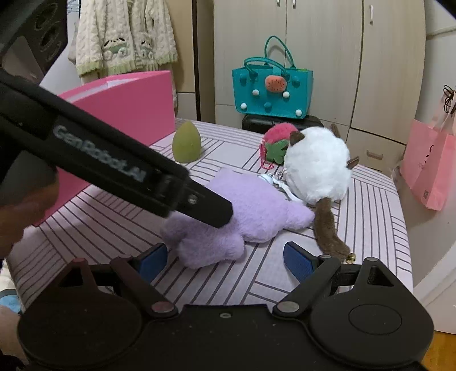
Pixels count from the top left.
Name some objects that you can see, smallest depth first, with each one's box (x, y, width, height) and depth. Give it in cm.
1. purple plush toy: [162, 169, 152, 100]; 15.6 cm
2. white brown plush toy: [284, 124, 75, 138]; 17.5 cm
3. green makeup sponge: [172, 121, 29, 42]; 25.4 cm
4. pink box: [45, 71, 130, 148]; 26.0 cm
5. teal handbag: [232, 35, 81, 84]; 72.0 cm
6. black case: [242, 114, 81, 20]; 78.6 cm

